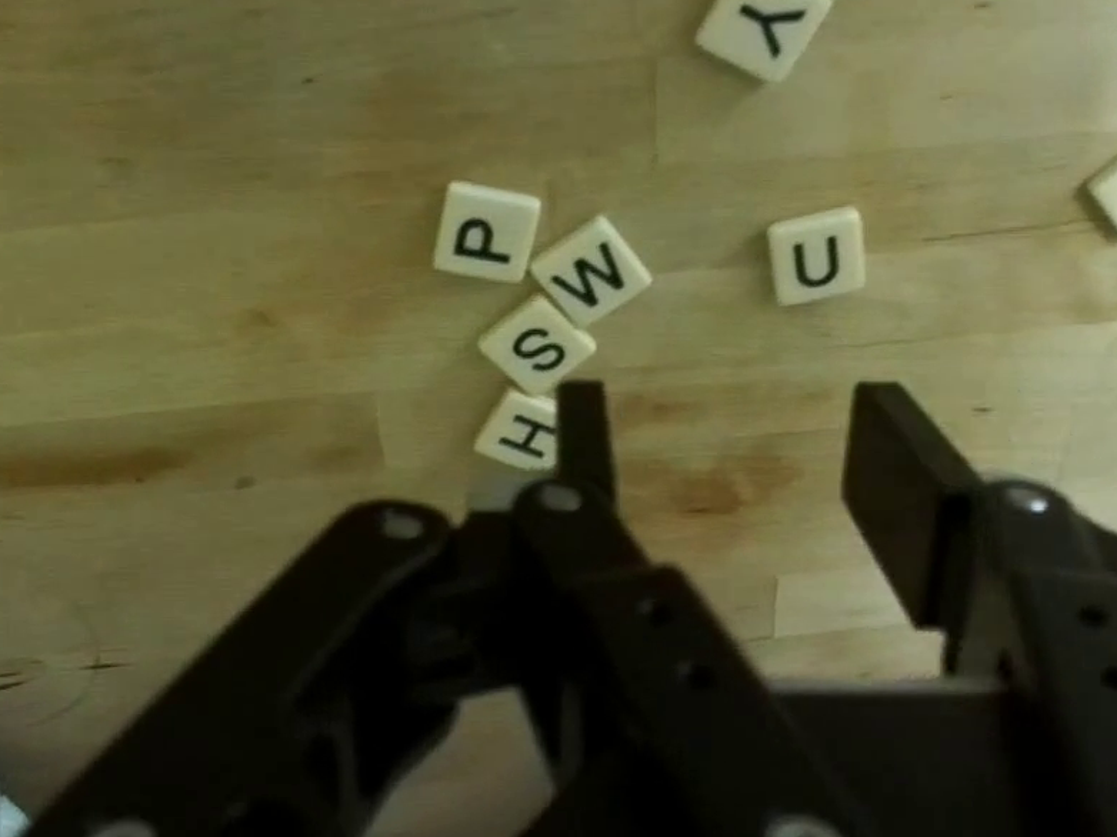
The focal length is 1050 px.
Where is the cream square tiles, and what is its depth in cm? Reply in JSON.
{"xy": [819, 256], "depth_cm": 21.7}
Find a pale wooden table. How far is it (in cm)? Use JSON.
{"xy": [186, 39], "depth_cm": 18.7}
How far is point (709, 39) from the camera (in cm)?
19.0
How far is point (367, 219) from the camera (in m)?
0.209
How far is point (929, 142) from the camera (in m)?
0.209
